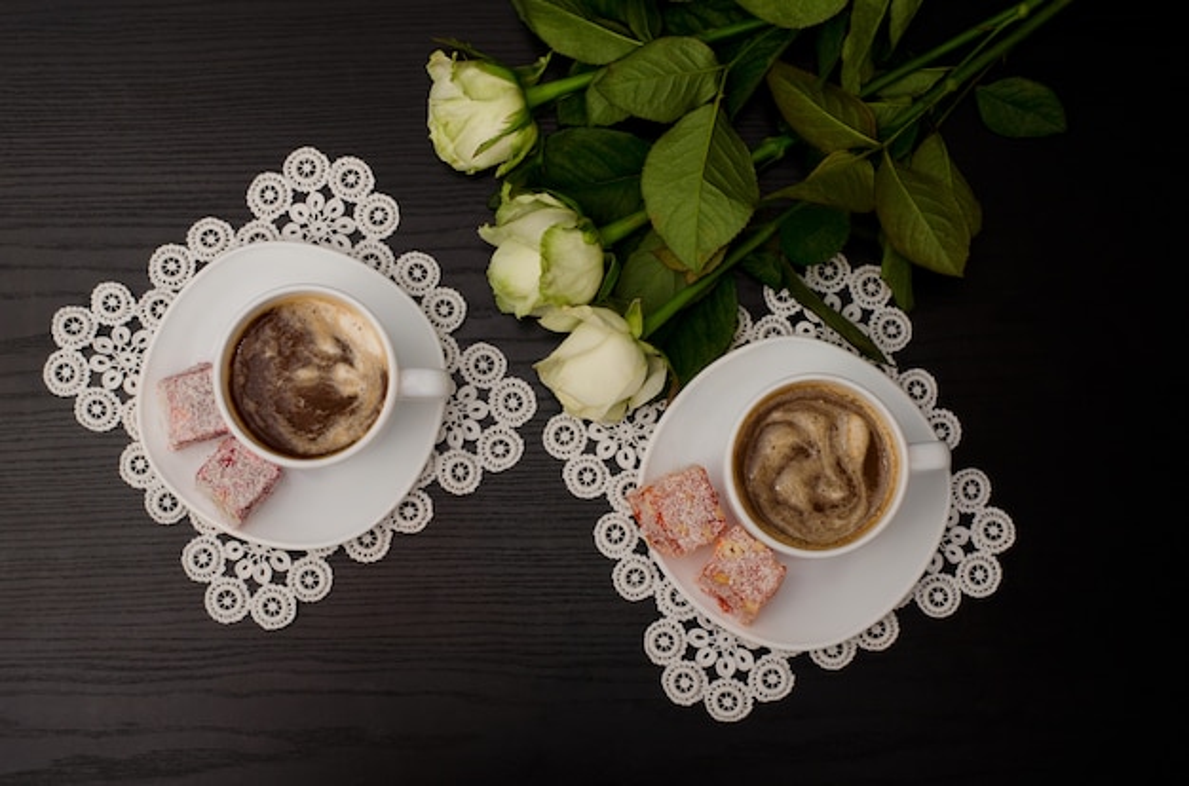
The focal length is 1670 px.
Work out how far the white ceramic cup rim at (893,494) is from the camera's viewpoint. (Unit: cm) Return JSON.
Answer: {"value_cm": 77.8}
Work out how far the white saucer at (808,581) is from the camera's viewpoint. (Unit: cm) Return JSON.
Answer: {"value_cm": 80.9}
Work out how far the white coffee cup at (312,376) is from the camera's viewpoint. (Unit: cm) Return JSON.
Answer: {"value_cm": 78.9}
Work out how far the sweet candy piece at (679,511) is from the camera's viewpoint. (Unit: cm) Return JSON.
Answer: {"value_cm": 77.8}
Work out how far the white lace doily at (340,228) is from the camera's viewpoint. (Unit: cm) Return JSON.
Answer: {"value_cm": 84.4}
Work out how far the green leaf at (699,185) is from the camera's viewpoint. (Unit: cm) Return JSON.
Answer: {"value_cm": 74.8}
